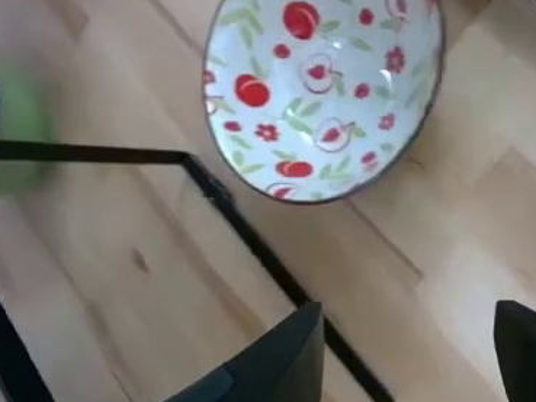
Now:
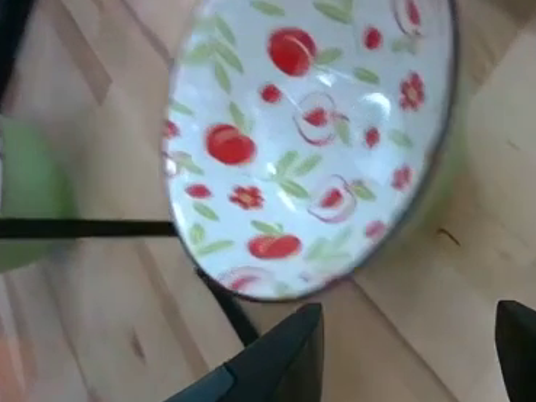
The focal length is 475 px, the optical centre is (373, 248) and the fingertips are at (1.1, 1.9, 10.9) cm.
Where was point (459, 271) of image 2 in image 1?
[424, 187]
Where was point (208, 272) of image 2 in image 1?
[254, 186]
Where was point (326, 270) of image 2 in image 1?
[335, 185]
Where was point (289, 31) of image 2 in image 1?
[301, 4]
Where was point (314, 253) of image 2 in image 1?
[324, 174]
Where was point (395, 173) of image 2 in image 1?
[382, 118]
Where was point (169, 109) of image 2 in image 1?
[208, 61]
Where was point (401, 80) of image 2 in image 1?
[387, 50]
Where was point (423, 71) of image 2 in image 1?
[404, 46]
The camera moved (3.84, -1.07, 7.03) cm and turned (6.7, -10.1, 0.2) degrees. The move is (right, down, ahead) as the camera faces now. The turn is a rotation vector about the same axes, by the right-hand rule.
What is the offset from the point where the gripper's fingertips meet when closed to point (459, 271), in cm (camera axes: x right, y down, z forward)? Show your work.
Same point in image 1: (424, 187)
Lens distortion: small
Corrected for the turn = (424, 187) rotated by (-6.7, 10.1, -0.2) degrees = (510, 242)
Parallax in x = 510 - 459 = 51 px
Pixels from centre = 510 - 373 = 137 px
Depth = (focal length * move right - pixels from centre * move ahead) / parallax = (475 * 3.84 - 137 * 7.03) / 51 = (1824 - 963.11) / 51 = 860.89 / 51 = 16.9 cm
Right of the camera = (x - centre x) * depth / focal length = (459 - 373) * 16.9 / 475 = 3.1 cm
Down from the camera = (y - centre y) * depth / focal length = (271 - 248) * 16.9 / 475 = 0.8 cm
From the fingertips = (right, down, depth) - fingertips = (3.1, 0.8, 16.9) - (1.1, 1.9, 10.9) = (2.0, -1.1, 6.0) cm
Between the fingers? no
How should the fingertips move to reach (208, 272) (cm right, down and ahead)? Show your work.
Same point in image 1: (254, 186)
Lens distortion: small
Corrected for the turn = (254, 186) rotated by (-6.7, 10.1, -0.2) degrees = (341, 243)
Parallax in x = 341 - 208 = 133 px
Pixels from centre = 341 - 373 = -32 px
Depth = (focal length * move right - pixels from centre * move ahead) / parallax = (475 * 3.84 - (-32) * 7.03) / 133 = (1824 - (-224.96)) / 133 = 2048.96 / 133 = 15.4 cm
Right of the camera = (x - centre x) * depth / focal length = (208 - 373) * 15.4 / 475 = -5.3 cm
Down from the camera = (y - centre y) * depth / focal length = (272 - 248) * 15.4 / 475 = 0.8 cm
From the fingertips = (right, down, depth) - fingertips = (-5.3, 0.8, 15.4) - (1.1, 1.9, 10.9) = (-6.4, -1.1, 4.5) cm
Between the fingers? no
